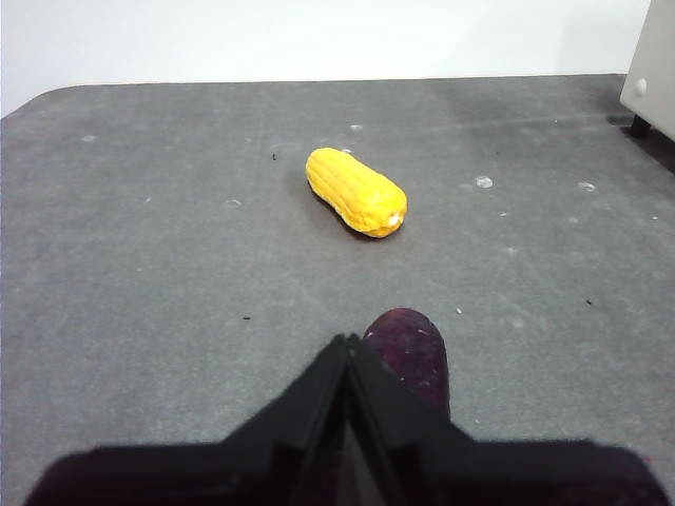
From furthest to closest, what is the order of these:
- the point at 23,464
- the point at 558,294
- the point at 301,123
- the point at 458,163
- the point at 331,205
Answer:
1. the point at 301,123
2. the point at 458,163
3. the point at 331,205
4. the point at 558,294
5. the point at 23,464

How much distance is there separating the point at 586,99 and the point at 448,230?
1.307ft

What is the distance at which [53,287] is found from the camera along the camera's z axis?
0.33 metres

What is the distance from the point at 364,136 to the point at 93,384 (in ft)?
1.26

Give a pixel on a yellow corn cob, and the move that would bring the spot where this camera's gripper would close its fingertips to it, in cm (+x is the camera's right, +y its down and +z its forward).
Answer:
(357, 190), offset (0.8, -7.8, 23.8)

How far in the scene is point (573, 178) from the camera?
452mm

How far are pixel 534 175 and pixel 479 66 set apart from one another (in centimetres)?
34.6

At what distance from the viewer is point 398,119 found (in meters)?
0.59

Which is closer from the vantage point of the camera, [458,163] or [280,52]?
[458,163]

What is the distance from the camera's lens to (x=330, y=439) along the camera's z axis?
9.7cm

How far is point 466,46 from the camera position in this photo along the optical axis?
71.5 centimetres

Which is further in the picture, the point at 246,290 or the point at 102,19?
the point at 102,19

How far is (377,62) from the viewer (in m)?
0.72

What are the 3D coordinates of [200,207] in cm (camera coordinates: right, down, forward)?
(-12.5, -4.0, 41.4)

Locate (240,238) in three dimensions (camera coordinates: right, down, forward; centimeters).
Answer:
(-8.2, -1.2, 37.5)

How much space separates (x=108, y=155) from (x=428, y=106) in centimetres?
38.6

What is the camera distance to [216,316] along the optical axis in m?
0.30

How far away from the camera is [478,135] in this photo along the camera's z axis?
54.4 centimetres
